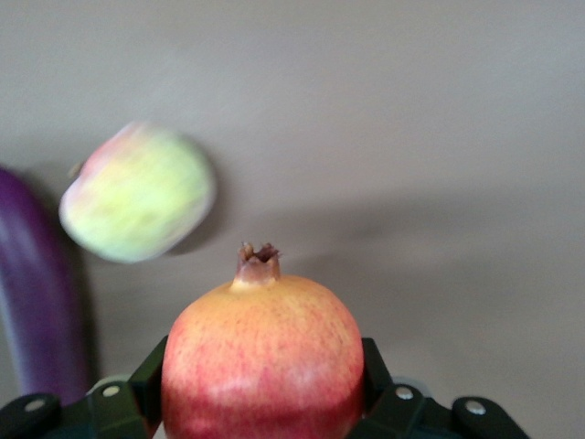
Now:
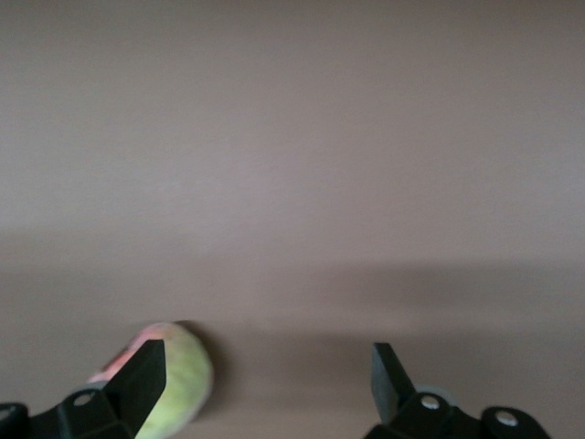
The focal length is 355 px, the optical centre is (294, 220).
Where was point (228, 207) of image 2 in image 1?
out of view
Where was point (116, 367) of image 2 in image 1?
[93, 158]
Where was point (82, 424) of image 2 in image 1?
on the gripper
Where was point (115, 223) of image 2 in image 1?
[47, 26]
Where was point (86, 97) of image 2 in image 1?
out of view
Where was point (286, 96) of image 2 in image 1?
out of view
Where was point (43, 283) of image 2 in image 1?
out of view
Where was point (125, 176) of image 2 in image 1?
out of view
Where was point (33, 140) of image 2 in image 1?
out of view
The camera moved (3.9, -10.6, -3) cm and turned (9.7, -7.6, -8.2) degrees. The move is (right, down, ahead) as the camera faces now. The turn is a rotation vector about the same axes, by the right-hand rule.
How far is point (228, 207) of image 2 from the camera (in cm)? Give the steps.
Same point in image 1: out of view, so can't triangulate
Depth ≈ 28.3 cm
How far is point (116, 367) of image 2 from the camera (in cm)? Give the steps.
Same point in image 1: (93, 158)
Lens distortion: small
Without the rotation = (93, 158) rotated by (-9.7, 7.6, 8.2) degrees = (160, 198)
Parallax in y = 198 - 367 = -169 px
Pixels from centre = 198 - 220 = -22 px
Depth = (focal length × move down - pixels from centre × move ahead) / parallax = (355 × (-10.6) - (-22) × (-3)) / (-169) = (-3763 - 66) / (-169) = -3829 / (-169) = 22.7 cm
